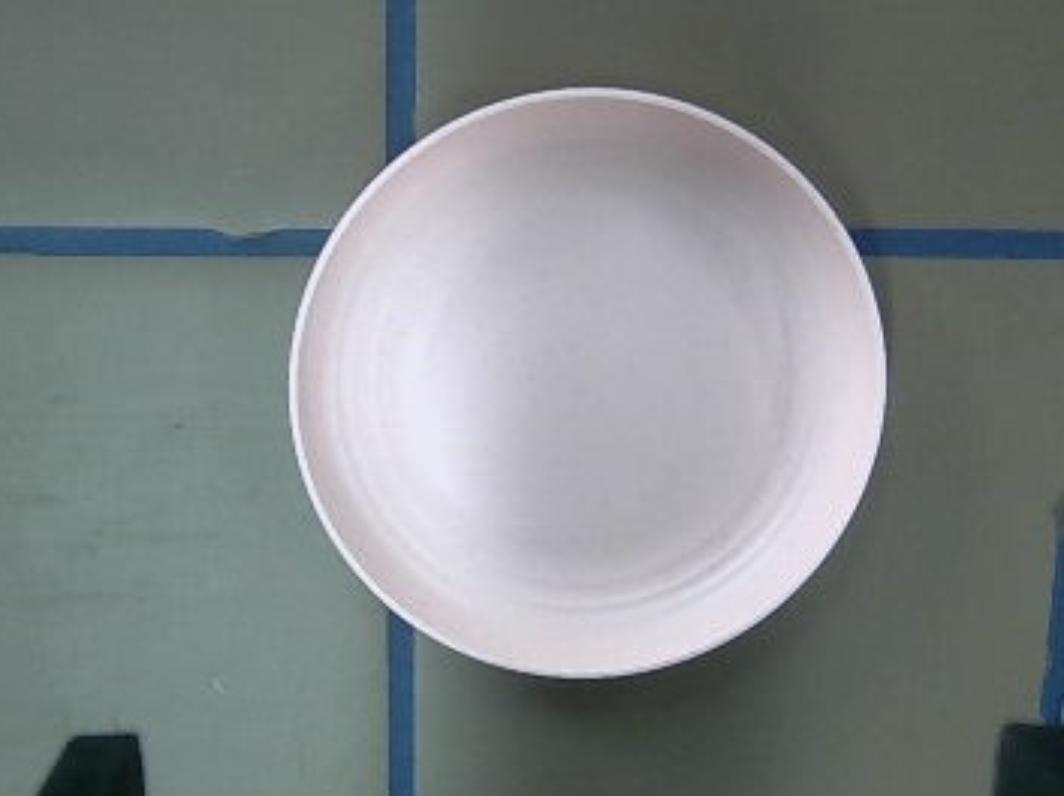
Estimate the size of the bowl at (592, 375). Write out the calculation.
Physical size ≈ 19.6 cm
Edges: (290, 382), (884, 382)
Apparent size = 884 - 290 = 594 px
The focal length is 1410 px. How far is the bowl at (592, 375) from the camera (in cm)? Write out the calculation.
Depth = focal length * physical size / apparent size = 1410 * 19.6 / 594 = 46.5 cm
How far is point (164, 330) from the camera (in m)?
0.488
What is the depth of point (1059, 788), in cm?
12.9
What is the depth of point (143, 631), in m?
0.510
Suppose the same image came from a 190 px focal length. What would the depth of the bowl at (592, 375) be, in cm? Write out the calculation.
Depth = focal length * physical size / apparent size = 190 * 19.6 / 594 = 6.3 cm
